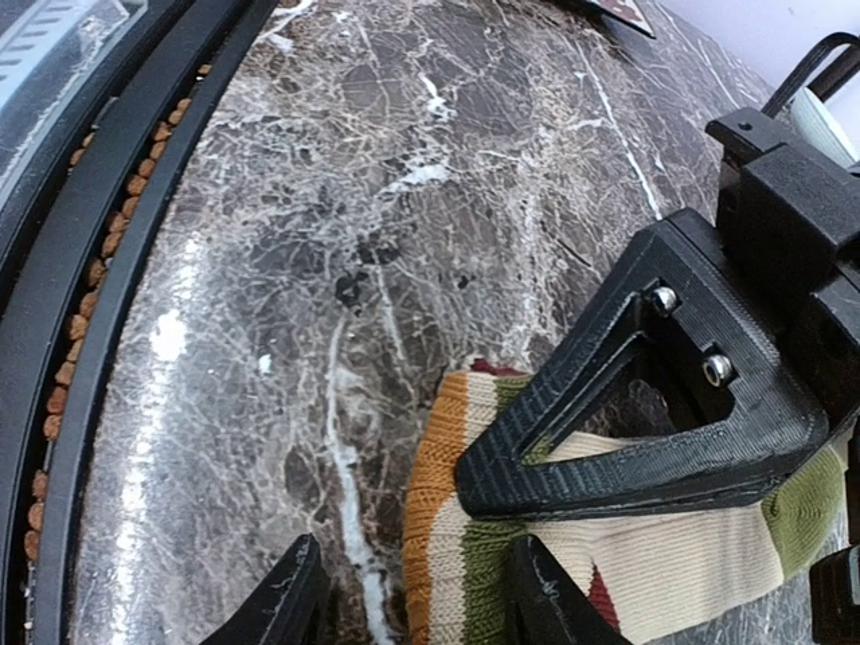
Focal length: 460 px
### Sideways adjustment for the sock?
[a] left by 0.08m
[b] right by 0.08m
[b]

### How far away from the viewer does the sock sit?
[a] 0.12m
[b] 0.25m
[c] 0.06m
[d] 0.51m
[a]

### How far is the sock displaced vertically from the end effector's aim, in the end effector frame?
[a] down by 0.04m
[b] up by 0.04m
[a]

